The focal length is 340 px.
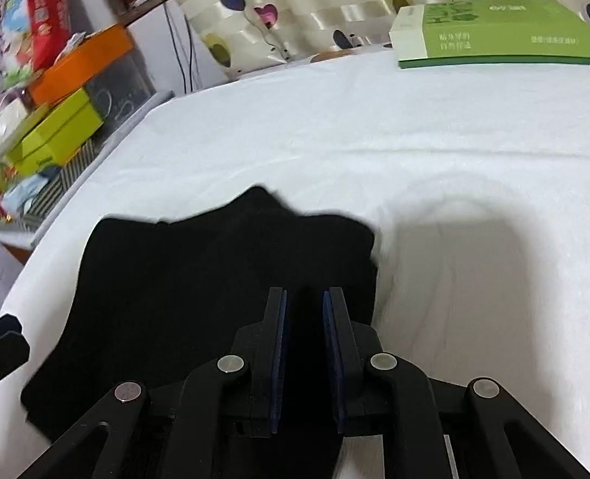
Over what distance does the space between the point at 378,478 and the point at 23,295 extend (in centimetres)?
42.9

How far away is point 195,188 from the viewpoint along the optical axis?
309mm

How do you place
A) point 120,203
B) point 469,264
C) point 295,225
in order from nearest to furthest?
point 469,264
point 295,225
point 120,203

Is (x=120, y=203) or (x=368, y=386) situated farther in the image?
(x=120, y=203)

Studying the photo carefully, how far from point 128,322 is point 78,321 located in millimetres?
46

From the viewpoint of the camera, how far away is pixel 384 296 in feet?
0.557

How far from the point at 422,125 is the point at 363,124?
54 millimetres

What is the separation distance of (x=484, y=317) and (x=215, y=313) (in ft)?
0.479

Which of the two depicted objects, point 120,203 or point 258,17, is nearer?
point 120,203

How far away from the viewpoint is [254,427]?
0.065m

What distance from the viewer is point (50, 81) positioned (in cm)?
53.9

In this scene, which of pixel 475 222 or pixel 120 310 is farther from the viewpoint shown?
pixel 120 310

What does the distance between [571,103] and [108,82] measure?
0.816 m

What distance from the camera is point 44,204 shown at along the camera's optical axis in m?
0.481

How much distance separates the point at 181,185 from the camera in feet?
1.066

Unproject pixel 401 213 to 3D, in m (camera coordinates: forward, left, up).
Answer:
(0.201, -0.066, 0.015)

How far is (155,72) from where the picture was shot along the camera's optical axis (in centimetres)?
70.0

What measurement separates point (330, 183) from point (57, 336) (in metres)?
0.277

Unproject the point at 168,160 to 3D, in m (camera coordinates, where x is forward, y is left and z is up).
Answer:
(0.380, 0.155, 0.094)

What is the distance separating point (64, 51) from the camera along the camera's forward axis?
20.58 inches

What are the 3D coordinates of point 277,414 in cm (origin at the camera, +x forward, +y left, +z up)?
(7.1, 0.4, -4.1)

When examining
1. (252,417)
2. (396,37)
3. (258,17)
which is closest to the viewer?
(252,417)

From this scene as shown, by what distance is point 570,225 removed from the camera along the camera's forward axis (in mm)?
145
